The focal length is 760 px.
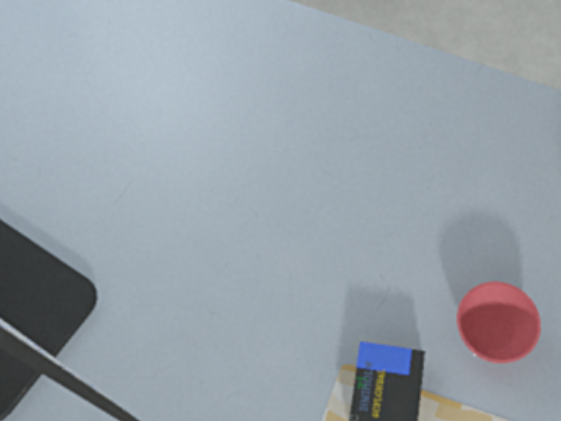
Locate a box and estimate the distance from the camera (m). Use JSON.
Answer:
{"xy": [387, 389], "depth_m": 0.725}

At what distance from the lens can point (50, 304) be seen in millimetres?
805

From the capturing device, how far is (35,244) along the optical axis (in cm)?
83.6

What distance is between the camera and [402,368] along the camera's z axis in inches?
28.79

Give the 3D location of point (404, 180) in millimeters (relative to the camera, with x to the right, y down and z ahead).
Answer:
(138, -34, 840)

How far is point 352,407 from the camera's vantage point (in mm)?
721

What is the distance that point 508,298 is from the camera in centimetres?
75.9

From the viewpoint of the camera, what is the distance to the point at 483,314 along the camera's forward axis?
76.7 centimetres

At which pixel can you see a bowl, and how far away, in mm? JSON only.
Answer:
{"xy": [499, 321], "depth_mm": 762}

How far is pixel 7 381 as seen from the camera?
0.776 m

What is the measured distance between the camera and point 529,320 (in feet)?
2.448
